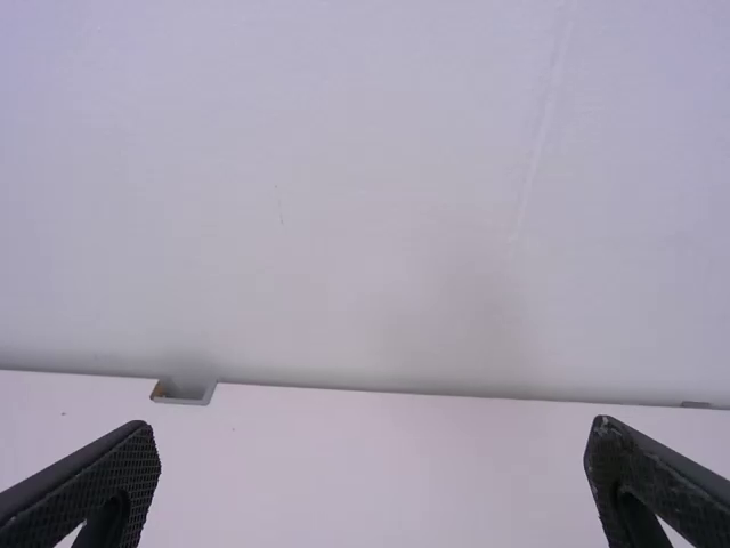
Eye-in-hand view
camera-to-spot at 75,169 distance - 15.5 inches
front-most of the spot at 138,357, the wall near 456,285 - The wall near 456,285
camera depth of the spot at 550,252 - 16.4 inches
